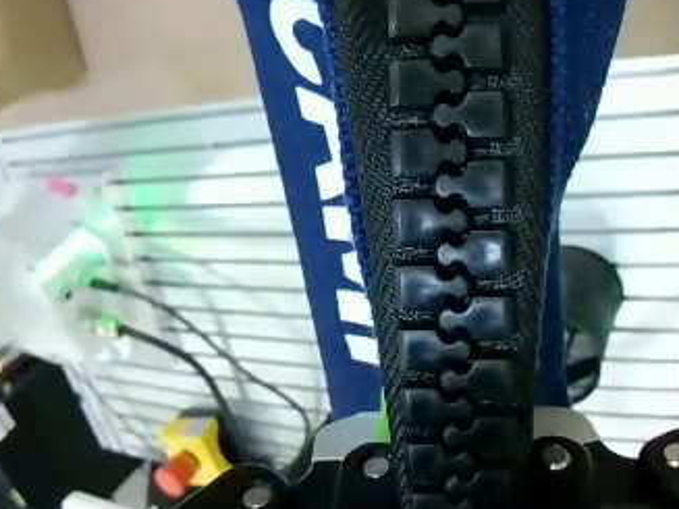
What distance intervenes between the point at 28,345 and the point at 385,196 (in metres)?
0.779

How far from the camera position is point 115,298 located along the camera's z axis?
0.801 metres

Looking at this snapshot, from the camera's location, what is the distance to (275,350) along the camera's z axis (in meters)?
0.767

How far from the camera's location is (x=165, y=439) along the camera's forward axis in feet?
2.811

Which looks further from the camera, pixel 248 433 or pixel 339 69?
pixel 248 433

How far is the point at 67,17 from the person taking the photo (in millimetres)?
489

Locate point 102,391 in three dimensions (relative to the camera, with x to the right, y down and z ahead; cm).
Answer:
(-31.1, 18.2, 95.7)

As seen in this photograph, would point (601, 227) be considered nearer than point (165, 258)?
Yes

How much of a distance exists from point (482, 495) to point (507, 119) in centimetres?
4.7

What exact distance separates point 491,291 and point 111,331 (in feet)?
2.490

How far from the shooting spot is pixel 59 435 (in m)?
2.075

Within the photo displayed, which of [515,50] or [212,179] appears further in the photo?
[212,179]

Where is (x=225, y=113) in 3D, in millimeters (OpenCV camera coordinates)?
(-101, -122, 653)

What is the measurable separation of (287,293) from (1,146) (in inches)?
15.78

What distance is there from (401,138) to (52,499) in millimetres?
2254

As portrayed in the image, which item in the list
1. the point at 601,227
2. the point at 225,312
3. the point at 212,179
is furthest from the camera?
the point at 225,312

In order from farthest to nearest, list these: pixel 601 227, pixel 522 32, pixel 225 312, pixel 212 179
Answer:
pixel 225 312
pixel 212 179
pixel 601 227
pixel 522 32

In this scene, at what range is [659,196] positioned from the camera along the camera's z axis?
20.01 inches

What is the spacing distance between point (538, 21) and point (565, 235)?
0.513 meters

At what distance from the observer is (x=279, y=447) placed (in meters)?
0.839

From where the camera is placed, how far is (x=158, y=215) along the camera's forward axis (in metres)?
0.754

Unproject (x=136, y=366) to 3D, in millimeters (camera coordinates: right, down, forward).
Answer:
(-245, 137, 888)

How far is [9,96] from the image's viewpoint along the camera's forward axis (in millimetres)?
453
